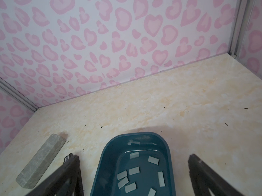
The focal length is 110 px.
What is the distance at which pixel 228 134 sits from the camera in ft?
0.846

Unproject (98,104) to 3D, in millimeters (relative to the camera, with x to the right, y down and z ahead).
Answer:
(-157, 28, 536)

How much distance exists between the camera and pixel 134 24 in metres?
0.440

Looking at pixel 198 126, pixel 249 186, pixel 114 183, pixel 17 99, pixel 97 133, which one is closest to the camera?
pixel 249 186

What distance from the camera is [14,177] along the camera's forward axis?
1.381 feet

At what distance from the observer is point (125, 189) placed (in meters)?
0.258

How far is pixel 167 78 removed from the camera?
1.566ft

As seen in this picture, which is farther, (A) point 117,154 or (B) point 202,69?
(B) point 202,69

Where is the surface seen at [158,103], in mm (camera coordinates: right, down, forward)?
(101, 19, 403)

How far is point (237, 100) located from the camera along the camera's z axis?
0.995ft

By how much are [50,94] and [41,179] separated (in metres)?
0.498

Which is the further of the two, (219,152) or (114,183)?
(114,183)

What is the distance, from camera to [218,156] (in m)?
0.238

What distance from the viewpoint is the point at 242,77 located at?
345 mm

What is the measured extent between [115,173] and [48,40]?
58.6 cm

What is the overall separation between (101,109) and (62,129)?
0.199 m

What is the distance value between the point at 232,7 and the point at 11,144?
1.133m
